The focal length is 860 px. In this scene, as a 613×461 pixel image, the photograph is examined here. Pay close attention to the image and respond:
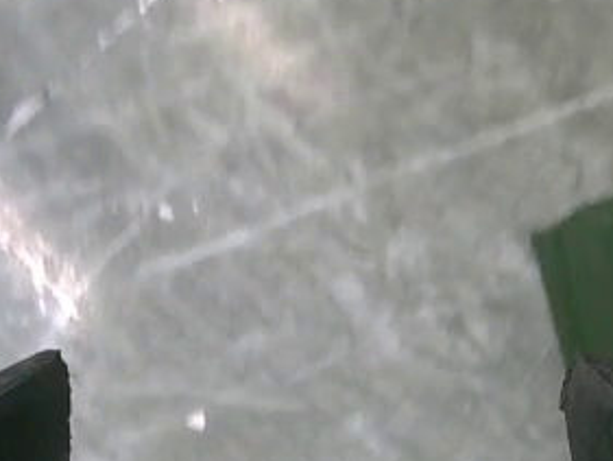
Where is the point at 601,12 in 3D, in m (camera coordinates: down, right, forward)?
(-0.112, 0.152, 0.438)

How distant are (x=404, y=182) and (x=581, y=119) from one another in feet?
0.318

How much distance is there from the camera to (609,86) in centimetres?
43.7

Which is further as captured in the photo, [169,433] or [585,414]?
[169,433]

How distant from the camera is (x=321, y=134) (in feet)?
1.444

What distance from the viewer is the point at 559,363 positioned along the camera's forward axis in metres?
0.433

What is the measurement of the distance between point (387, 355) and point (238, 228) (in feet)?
0.326

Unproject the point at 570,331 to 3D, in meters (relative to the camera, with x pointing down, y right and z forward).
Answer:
(0.048, 0.128, 0.407)

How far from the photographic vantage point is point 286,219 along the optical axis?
0.439m

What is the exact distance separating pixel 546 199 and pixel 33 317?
268 mm

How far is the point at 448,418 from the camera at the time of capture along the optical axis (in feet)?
1.422

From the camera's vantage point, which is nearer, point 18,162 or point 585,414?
point 585,414

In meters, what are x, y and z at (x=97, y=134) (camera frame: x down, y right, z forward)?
(-0.048, -0.106, 0.444)

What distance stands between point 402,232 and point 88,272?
161 millimetres

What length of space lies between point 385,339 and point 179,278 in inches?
4.28

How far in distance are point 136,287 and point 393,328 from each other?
0.435ft

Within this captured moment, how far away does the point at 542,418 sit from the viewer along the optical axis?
43.2 centimetres

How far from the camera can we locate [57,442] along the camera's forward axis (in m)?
0.143

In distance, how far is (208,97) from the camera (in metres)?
0.442

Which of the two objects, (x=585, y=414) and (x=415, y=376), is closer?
(x=585, y=414)

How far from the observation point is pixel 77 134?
1.456 ft
